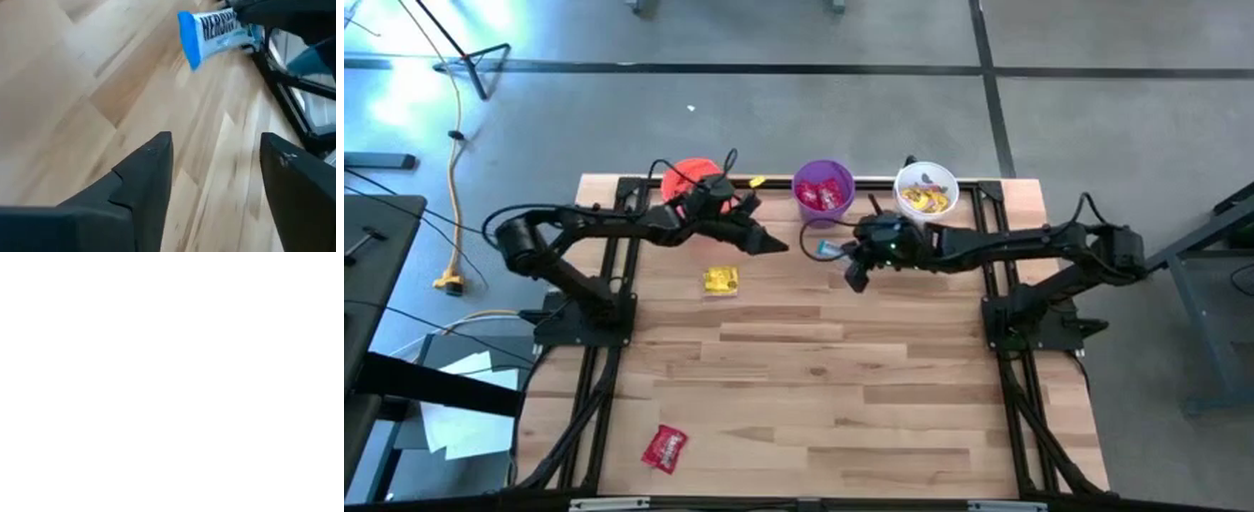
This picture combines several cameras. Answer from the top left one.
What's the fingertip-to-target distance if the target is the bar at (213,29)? 9.2 centimeters.
